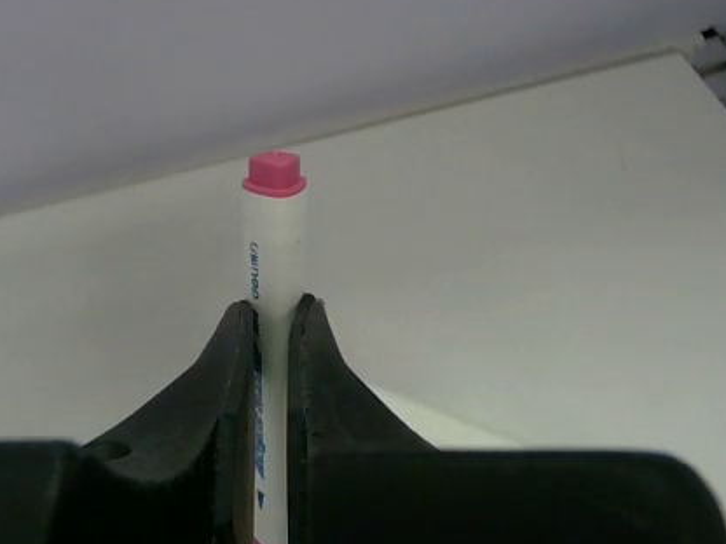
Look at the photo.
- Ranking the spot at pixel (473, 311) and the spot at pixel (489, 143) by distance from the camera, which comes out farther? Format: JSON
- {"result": "spot at pixel (489, 143)"}
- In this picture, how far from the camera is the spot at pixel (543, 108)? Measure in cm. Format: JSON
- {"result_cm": 42.9}
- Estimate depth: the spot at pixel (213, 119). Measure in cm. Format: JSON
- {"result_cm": 39.7}
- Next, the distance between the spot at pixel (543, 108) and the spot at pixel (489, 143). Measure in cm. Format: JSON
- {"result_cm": 4.5}
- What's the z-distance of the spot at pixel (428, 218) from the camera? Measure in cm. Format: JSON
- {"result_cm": 38.7}
